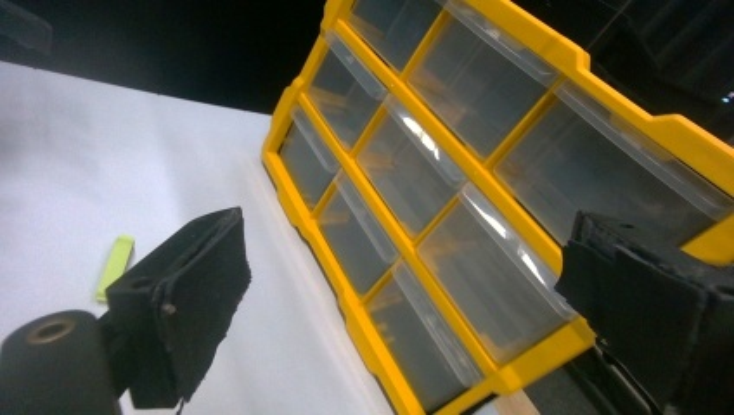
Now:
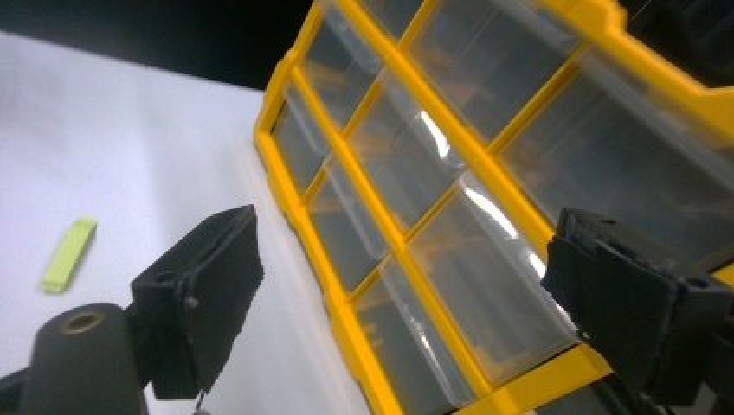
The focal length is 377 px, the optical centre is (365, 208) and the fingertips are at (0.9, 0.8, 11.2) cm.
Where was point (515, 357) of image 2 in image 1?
[515, 339]
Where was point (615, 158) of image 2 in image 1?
[588, 169]
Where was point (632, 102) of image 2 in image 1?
[598, 125]
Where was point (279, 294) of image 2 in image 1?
[295, 301]
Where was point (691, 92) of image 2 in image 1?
[641, 119]
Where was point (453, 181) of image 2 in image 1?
[456, 192]
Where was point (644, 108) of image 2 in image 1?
[608, 130]
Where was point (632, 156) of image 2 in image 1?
[602, 167]
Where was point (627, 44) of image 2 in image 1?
[592, 81]
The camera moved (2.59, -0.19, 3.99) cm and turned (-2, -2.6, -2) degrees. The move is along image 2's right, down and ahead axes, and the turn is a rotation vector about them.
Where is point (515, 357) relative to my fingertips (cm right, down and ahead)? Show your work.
Match in image 1: (515, 339)
Lens distortion: small
With the camera's turn undone = (515, 339) rotated by (2, 2.6, 2) degrees = (529, 332)
Parallax in y = 332 - 357 = -25 px
Pixels from centre = 332 - 208 = 124 px
Depth = (focal length · move down - pixels from centre · move ahead) / parallax = (377 · (-0.19) - 124 · 3.99) / (-25) = (-71.63 - 494.76) / (-25) = -566.39 / (-25) = 22.7 cm
Right of the camera = (x - centre x) · depth / focal length = (515 - 365) · 22.7 / 377 = 9.0 cm
Down from the camera = (y - centre y) · depth / focal length = (357 - 208) · 22.7 / 377 = 9.0 cm
From the fingertips = (right, down, depth) - fingertips = (9.0, 9.0, 22.7) - (0.9, 0.8, 11.2) = (8.1, 8.2, 11.5) cm
Would closing now pinch that exact spot? no
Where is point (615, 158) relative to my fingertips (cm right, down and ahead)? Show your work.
Match in image 1: (588, 169)
Lens distortion: small
With the camera's turn undone = (588, 169) rotated by (2, 2.6, 2) degrees = (614, 163)
Parallax in y = 163 - 158 = 5 px, too small to triangulate
Depth by eye ≈ 19.3 cm
Right of the camera = (x - centre x) · depth / focal length = (615 - 365) · 19.3 / 377 = 12.8 cm
Down from the camera = (y - centre y) · depth / focal length = (158 - 208) · 19.3 / 377 = -2.6 cm
From the fingertips = (right, down, depth) - fingertips = (12.8, -2.6, 19.3) - (0.9, 0.8, 11.2) = (11.9, -3.4, 8.1) cm
Would closing now pinch that exact spot? no
